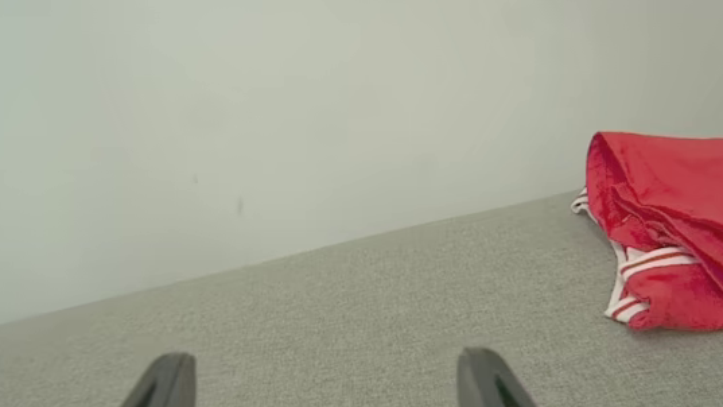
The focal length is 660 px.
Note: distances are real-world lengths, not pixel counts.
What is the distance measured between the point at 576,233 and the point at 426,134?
0.242 m

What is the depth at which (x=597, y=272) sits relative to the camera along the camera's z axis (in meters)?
0.361

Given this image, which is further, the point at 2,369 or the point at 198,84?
the point at 198,84

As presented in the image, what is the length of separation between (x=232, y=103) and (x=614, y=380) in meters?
0.446

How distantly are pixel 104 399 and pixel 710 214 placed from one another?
13.08 inches

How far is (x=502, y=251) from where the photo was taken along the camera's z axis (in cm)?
41.3

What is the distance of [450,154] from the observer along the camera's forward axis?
2.086ft

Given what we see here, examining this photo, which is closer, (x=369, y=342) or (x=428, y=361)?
(x=428, y=361)

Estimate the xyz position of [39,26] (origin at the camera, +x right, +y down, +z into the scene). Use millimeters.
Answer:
(-279, -151, 606)

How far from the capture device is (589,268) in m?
0.365

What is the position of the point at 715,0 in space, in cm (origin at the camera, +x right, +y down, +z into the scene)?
(29.4, -16.5, 59.3)

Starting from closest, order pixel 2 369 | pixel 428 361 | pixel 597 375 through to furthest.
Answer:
pixel 597 375 < pixel 428 361 < pixel 2 369

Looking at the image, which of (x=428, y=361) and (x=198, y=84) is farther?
(x=198, y=84)

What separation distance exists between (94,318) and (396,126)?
31.6 cm

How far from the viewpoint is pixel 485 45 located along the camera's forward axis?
1.992 ft

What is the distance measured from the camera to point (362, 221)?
0.655 meters

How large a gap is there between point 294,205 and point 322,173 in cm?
4.2

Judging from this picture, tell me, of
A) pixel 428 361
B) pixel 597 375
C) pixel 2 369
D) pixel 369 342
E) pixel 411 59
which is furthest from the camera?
pixel 411 59

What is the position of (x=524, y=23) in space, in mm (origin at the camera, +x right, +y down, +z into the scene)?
(138, -148, 602)

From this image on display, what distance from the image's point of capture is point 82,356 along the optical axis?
0.408 meters

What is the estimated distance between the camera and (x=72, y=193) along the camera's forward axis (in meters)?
0.652

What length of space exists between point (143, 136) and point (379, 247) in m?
0.282

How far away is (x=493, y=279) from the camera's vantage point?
1.236 feet
